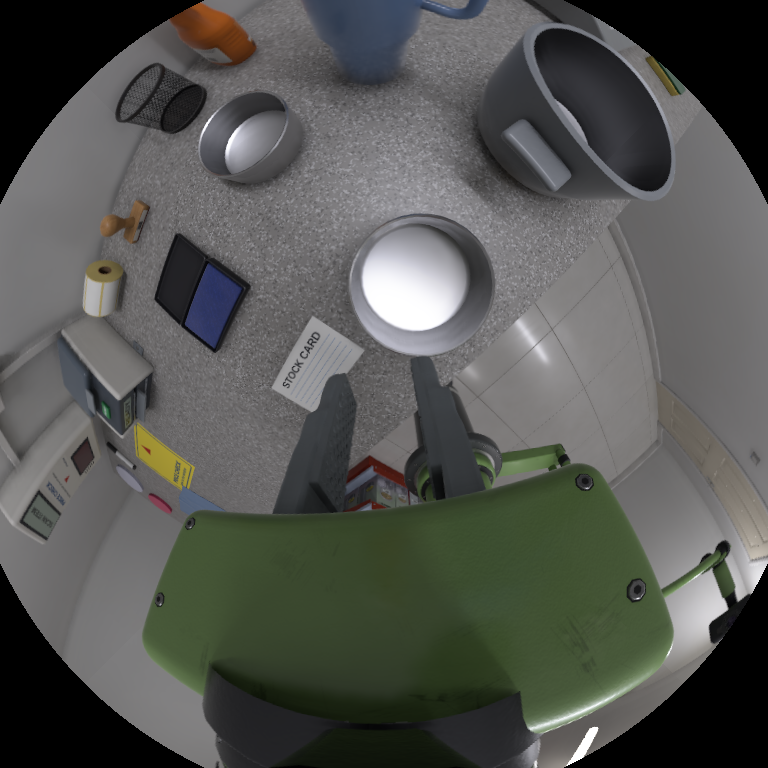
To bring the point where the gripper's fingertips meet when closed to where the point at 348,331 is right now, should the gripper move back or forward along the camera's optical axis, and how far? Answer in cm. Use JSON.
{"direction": "forward", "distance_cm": 15.4}

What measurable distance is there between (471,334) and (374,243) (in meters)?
0.14

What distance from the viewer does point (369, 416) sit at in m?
0.37

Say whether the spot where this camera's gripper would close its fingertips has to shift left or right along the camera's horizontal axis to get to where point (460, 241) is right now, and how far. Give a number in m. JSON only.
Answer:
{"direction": "right", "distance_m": 0.079}

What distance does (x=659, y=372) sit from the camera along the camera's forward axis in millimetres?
1217

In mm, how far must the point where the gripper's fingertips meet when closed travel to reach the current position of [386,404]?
213

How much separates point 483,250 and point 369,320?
129 mm

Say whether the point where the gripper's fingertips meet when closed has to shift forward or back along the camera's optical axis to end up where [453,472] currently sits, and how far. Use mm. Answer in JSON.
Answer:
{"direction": "back", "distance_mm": 83}

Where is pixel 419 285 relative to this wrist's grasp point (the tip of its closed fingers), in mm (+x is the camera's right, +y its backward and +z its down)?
(40, -121, -102)

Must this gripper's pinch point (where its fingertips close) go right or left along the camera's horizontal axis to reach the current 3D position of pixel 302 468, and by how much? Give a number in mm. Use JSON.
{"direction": "left", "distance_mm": 25}

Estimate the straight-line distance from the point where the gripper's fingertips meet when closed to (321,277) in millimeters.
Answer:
178

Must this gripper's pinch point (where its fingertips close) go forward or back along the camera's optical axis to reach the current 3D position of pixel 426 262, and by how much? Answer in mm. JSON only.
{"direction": "forward", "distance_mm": 107}

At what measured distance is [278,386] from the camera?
33.9 centimetres

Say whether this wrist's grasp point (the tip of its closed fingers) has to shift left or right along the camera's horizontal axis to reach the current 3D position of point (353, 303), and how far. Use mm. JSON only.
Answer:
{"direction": "left", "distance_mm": 26}

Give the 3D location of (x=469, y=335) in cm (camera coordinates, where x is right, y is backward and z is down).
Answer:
(8.1, -23.0, -4.6)

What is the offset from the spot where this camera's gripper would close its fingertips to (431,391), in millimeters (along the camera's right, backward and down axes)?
(19, 49, 10)

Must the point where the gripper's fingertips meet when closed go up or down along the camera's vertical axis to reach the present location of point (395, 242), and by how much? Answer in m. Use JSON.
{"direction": "up", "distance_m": 0.143}

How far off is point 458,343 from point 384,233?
0.453 ft

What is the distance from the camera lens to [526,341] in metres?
1.25

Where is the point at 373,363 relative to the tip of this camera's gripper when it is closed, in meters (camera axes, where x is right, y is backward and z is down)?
(-0.012, -0.176, -0.019)
